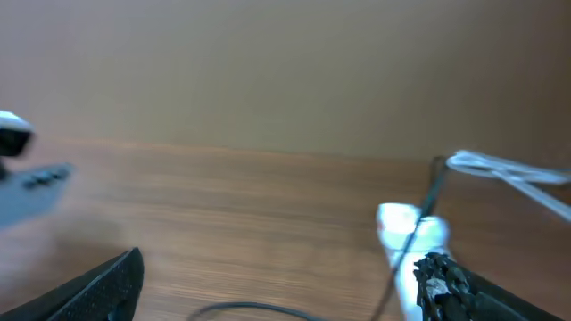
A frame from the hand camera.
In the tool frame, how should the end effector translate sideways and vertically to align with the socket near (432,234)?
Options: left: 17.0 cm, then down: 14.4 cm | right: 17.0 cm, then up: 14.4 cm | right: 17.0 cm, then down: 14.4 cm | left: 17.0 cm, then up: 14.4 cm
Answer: right: 17.0 cm, then down: 14.4 cm
